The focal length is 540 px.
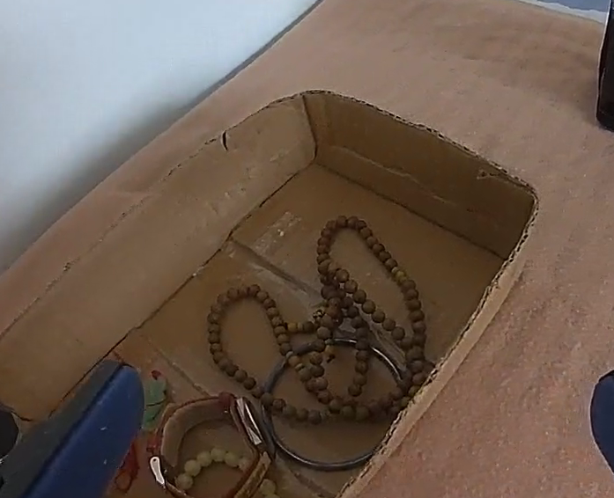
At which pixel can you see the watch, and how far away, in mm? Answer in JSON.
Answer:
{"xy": [218, 459], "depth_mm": 246}

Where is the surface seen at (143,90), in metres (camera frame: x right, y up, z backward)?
(-0.137, 0.128, -0.420)

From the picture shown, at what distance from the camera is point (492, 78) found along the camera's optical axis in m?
0.40

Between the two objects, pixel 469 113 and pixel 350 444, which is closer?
pixel 350 444

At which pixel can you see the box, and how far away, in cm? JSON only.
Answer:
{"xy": [466, 333], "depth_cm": 20.7}

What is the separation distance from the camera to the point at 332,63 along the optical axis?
1.482ft

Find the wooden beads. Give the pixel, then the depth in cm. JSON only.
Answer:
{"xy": [341, 336], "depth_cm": 27.8}

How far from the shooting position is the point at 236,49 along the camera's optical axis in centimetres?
47.5

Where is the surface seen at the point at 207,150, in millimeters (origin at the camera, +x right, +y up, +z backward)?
(-58, 56, -304)

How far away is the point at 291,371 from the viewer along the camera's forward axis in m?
0.27

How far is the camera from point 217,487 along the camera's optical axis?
0.24m

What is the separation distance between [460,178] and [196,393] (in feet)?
0.59

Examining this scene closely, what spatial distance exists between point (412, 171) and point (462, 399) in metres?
0.13

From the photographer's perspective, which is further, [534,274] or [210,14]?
[210,14]

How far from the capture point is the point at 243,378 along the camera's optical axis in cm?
26.8

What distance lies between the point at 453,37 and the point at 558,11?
11.5 cm

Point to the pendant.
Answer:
(153, 393)

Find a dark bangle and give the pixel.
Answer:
(323,455)

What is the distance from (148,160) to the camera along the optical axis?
406mm

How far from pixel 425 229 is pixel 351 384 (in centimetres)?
10.6

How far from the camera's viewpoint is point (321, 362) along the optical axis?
272mm

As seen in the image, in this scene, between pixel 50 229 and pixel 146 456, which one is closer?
pixel 146 456
